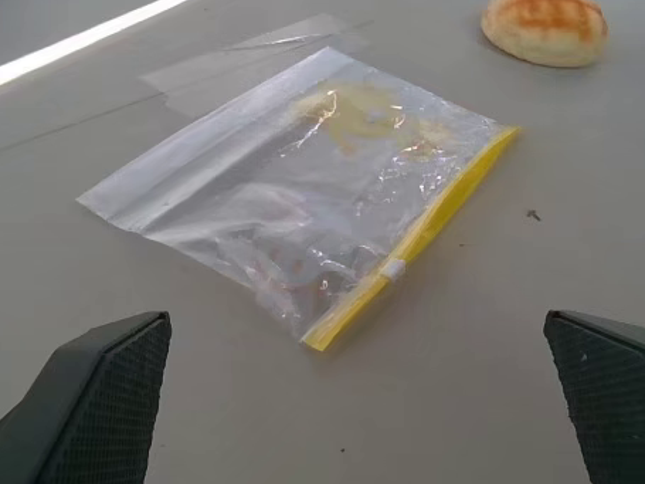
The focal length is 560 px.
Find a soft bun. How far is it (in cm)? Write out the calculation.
Position in the image: (547, 26)
Opposite edges: (485, 12), (607, 37)
Size in the image = √((607 - 485)² + (37 - 12)²) = 125 px
True size ≈ 9.3 cm
Distance from the camera = focal length · true size / size in the image = 560 · 9.3 / 125 = 41.7 cm
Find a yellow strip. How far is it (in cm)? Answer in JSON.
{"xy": [440, 212], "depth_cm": 28.1}
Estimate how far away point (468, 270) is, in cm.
26.0
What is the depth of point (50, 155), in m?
0.293
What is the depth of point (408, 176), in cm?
30.5
